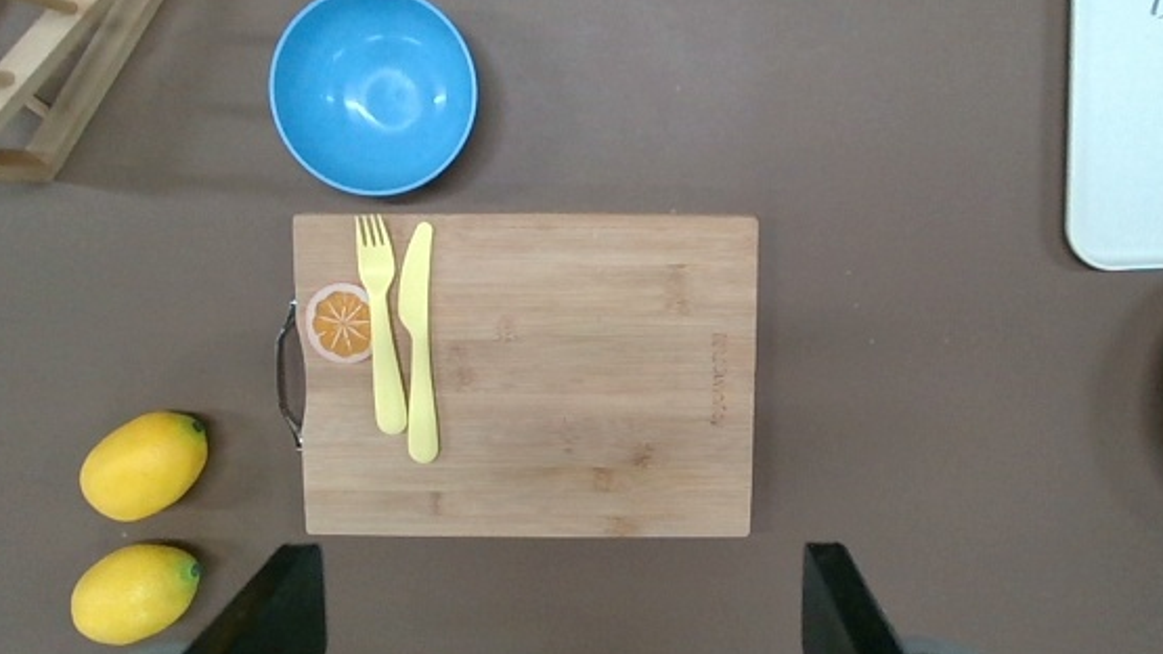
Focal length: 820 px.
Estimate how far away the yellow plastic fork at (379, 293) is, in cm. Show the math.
True size ≈ 15.4 cm
Edge pixels: (371, 217), (395, 432)
Size in the image = √((395 - 371)² + (432 - 217)²) = 216 px
Distance = focal length · true size / size in the image = 820 · 15.4 / 216 = 58.5 cm
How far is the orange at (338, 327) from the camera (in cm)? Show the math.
True size ≈ 5.5 cm
Edge pixels: (338, 284), (338, 361)
Size in the image = 361 - 284 = 77 px
Distance = focal length · true size / size in the image = 820 · 5.5 / 77 = 58.6 cm
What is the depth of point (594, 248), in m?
0.573
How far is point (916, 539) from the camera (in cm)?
61.0
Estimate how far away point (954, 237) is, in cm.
58.8
